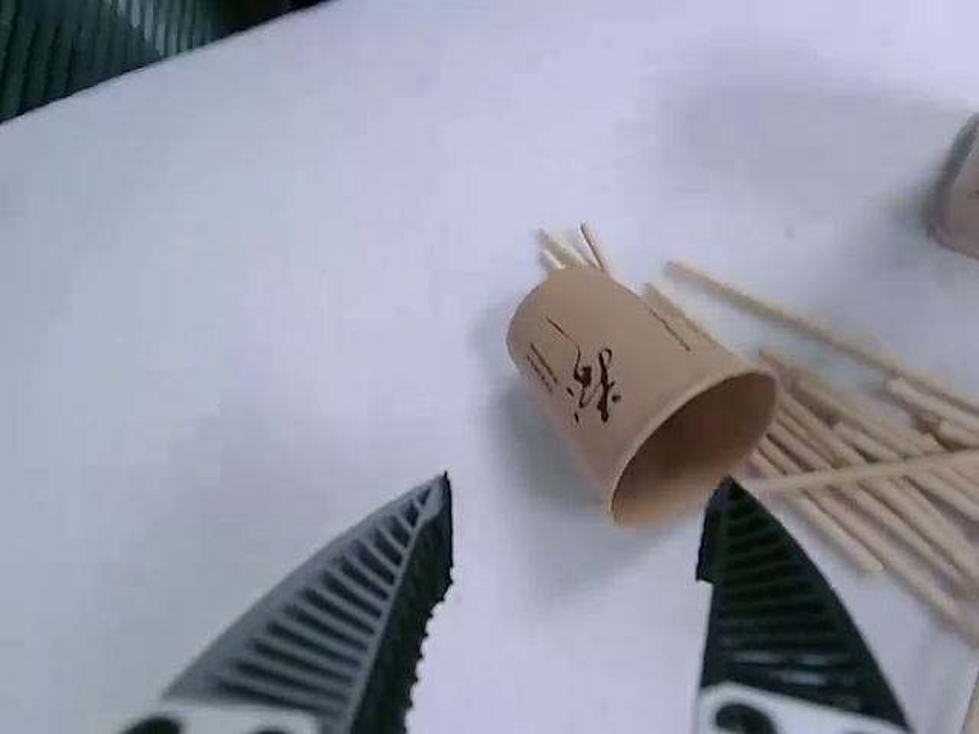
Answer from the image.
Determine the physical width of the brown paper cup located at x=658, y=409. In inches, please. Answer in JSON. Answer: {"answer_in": 2.3}
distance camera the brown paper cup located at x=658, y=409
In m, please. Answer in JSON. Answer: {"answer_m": 0.200}
